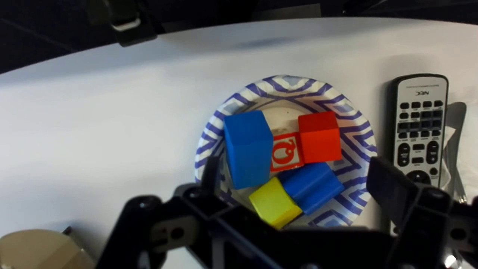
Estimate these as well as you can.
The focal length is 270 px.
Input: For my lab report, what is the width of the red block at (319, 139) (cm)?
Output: 3.4 cm.
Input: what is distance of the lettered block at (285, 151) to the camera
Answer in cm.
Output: 24.0 cm.
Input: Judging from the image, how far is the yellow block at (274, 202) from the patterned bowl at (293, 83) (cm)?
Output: 10.3 cm.
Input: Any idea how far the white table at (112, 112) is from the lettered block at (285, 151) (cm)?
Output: 15.5 cm.
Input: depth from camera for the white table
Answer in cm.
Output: 23.9 cm.
